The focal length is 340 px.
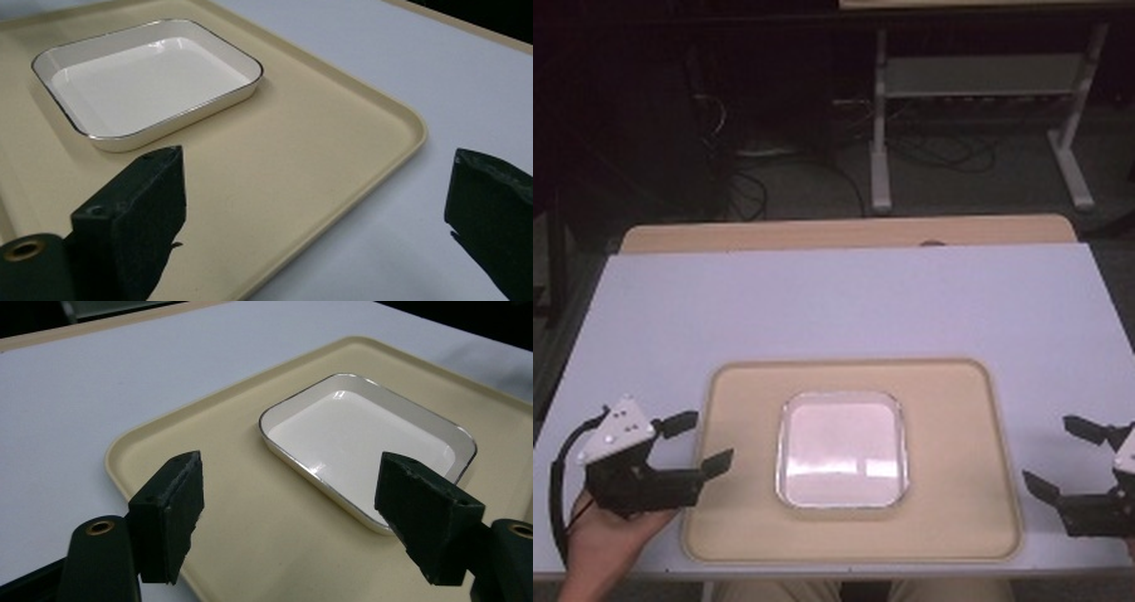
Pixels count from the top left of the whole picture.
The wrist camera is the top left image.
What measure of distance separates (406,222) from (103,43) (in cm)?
31.0

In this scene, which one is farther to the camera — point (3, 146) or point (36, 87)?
point (36, 87)

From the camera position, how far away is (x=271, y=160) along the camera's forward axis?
236 mm

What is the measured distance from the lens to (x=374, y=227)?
0.202 metres

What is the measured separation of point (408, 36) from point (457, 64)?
0.073m

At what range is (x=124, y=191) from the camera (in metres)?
0.075

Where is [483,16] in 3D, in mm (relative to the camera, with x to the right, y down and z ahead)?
(1011, -624, 1489)

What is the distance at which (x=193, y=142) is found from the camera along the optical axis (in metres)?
0.248

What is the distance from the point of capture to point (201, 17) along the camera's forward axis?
400 mm

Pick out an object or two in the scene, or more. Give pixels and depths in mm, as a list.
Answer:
- dish (140,81): 301 mm

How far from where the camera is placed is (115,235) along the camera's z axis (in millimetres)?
66

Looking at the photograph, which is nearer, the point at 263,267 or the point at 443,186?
the point at 263,267

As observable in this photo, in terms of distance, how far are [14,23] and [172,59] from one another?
17.4 centimetres

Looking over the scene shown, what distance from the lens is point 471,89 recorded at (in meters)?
0.317

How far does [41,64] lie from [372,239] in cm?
30.0

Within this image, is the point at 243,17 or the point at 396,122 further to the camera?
the point at 243,17

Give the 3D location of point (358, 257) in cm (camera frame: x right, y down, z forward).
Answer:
(5.1, 6.0, 18.8)

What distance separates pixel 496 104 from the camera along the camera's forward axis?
300 millimetres
